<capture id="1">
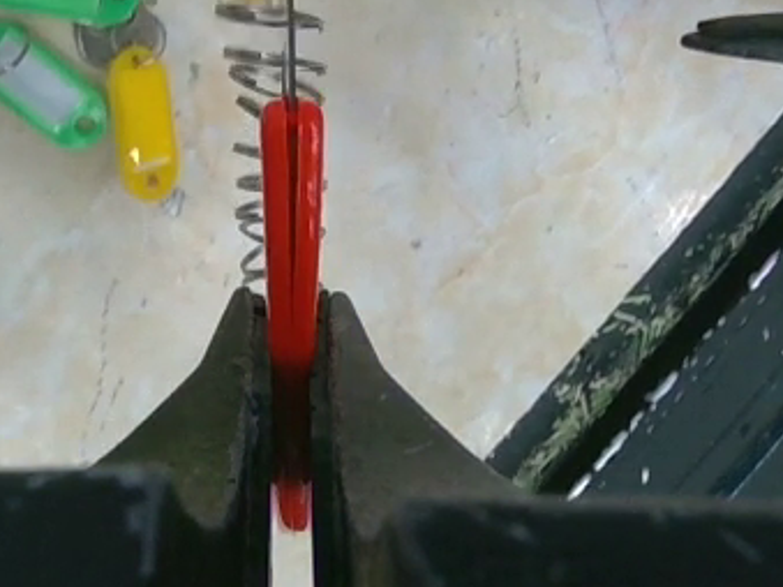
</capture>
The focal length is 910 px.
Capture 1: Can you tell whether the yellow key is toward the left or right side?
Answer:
Left
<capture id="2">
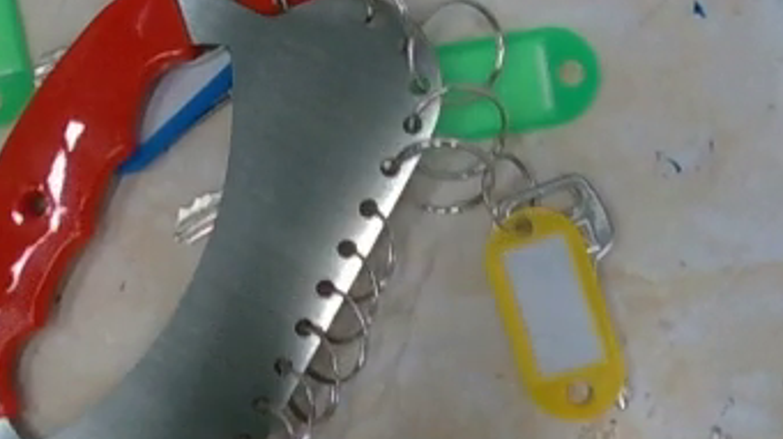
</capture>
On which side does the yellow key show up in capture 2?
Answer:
Right
